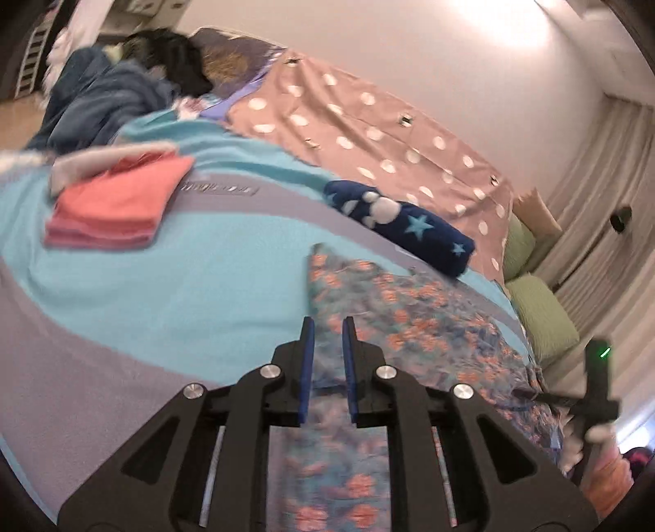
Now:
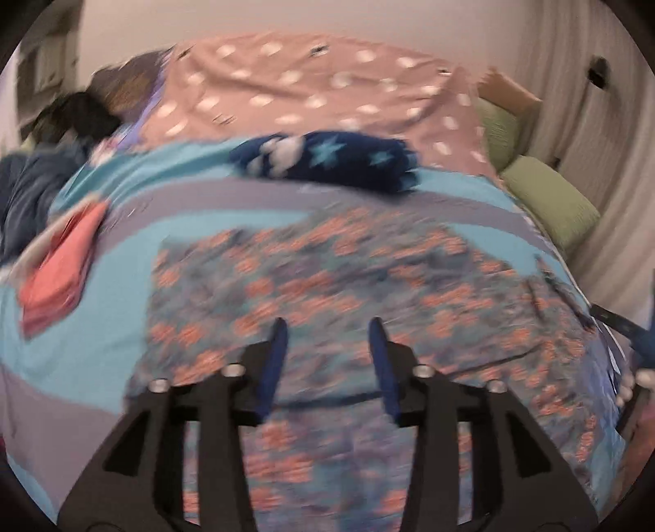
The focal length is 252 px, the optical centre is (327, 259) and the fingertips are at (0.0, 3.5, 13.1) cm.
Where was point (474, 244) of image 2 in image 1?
[500, 332]
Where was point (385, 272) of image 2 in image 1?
[463, 332]
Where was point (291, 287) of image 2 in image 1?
[418, 322]
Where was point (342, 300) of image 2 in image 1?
[441, 342]
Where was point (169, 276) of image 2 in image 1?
[333, 279]
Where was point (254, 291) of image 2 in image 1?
[398, 318]
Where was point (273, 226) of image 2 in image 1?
[391, 271]
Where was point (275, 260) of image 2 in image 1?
[407, 299]
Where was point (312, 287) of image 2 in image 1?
[427, 327]
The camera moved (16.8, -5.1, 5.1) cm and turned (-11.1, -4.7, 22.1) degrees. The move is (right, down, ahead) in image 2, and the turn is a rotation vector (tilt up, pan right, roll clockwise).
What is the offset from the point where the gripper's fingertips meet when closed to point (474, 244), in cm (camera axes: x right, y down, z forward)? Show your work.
Same point in image 1: (500, 332)
Lens distortion: too large to triangulate
Depth by eye ≈ 30.1 cm
Right of the camera ≈ 20.0 cm
Down from the camera ≈ -2.1 cm
From the fingertips = (right, down, depth) − fingertips = (20.0, -2.1, 30.1) − (0.0, 3.5, 13.1) = (20.0, -5.6, 17.0) cm
Between the fingers? no
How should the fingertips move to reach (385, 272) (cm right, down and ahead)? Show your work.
Same point in image 1: (463, 332)
Lens distortion: too large to triangulate
Depth by eye ≈ 25.1 cm
Right of the camera = (x − centre x) × depth ÷ focal length = (385 − 327) × 25.1 ÷ 252 = 5.8 cm
Down from the camera = (y − centre y) × depth ÷ focal length = (272 − 259) × 25.1 ÷ 252 = 1.3 cm
From the fingertips = (right, down, depth) − fingertips = (5.8, 1.3, 25.1) − (0.0, 3.5, 13.1) = (5.8, -2.2, 12.0) cm
Between the fingers? no
